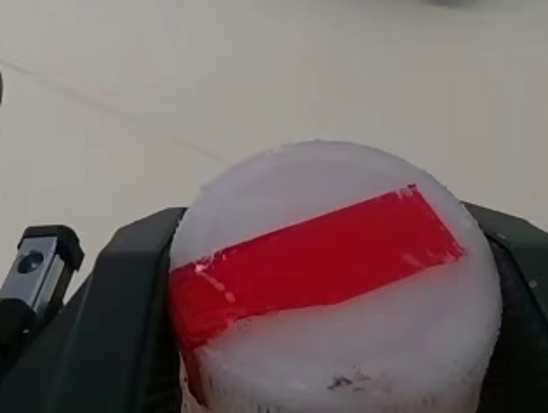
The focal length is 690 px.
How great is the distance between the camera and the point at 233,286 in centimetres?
7.4

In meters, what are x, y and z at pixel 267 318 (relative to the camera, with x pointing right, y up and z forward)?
(-0.001, -0.011, 0.072)

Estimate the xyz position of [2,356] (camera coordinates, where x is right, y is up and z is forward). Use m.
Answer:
(-0.050, -0.027, 0.125)

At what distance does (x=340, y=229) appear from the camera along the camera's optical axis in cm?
7.8

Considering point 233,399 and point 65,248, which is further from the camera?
point 65,248

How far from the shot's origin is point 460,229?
7.8 centimetres

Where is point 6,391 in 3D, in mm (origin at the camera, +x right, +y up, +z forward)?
(-24, -17, 62)

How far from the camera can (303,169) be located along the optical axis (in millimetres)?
86

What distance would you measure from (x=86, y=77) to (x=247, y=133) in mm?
147

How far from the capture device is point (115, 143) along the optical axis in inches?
17.41

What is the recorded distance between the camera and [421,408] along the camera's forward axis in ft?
0.228

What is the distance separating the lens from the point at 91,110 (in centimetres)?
47.1

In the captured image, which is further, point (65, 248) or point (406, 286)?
point (65, 248)

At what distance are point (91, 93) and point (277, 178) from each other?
432mm

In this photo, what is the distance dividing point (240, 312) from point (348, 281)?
1.2 cm

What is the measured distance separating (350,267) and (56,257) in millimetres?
98

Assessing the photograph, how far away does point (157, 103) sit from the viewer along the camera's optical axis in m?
0.475

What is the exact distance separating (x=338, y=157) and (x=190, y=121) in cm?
37.9

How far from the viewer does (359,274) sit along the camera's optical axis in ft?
0.243
